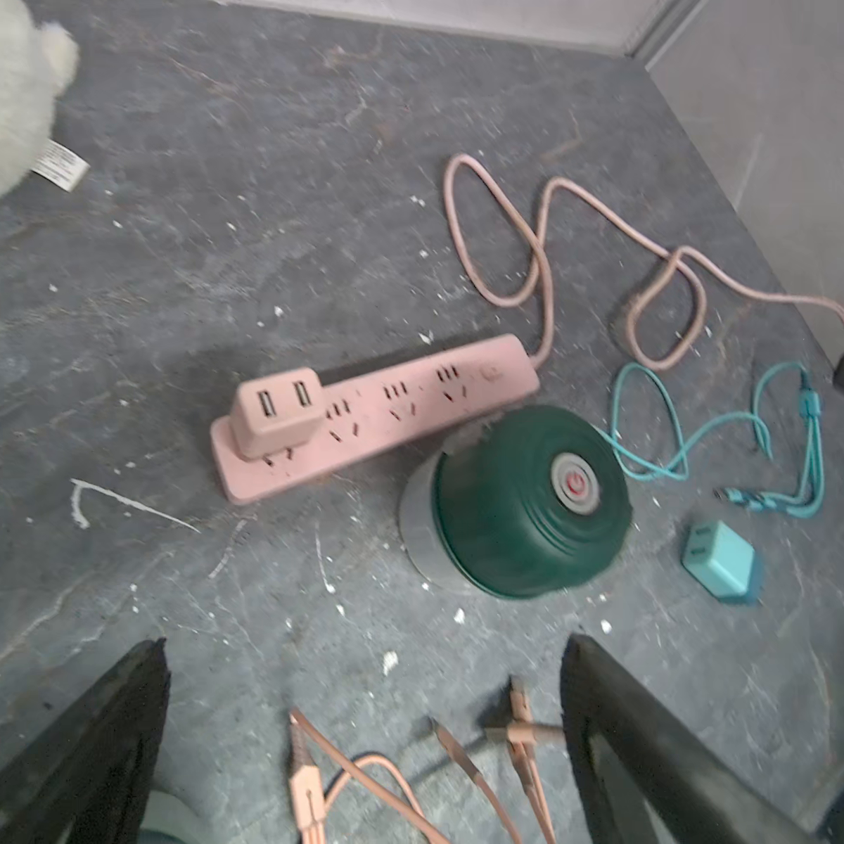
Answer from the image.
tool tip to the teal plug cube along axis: 8 inches
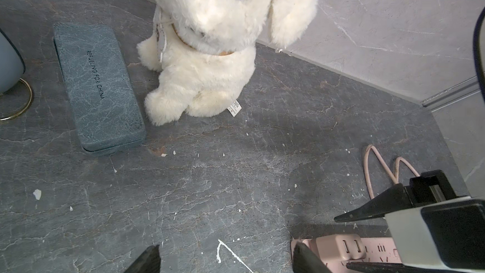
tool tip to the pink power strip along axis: 5 inches
